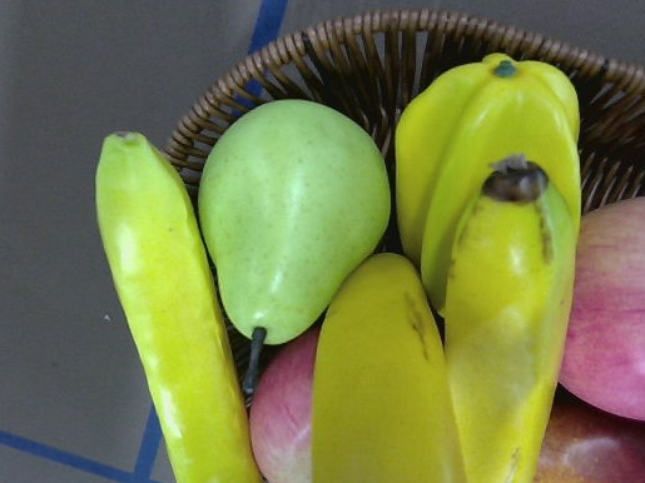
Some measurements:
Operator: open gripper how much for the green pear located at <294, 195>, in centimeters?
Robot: I'd say 6.6cm.
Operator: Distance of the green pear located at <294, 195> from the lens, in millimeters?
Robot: The green pear located at <294, 195> sits about 194mm away.
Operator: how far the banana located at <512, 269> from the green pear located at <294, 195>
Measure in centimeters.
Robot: Around 7.7cm.
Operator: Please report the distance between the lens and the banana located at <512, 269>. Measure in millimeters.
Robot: 157mm.
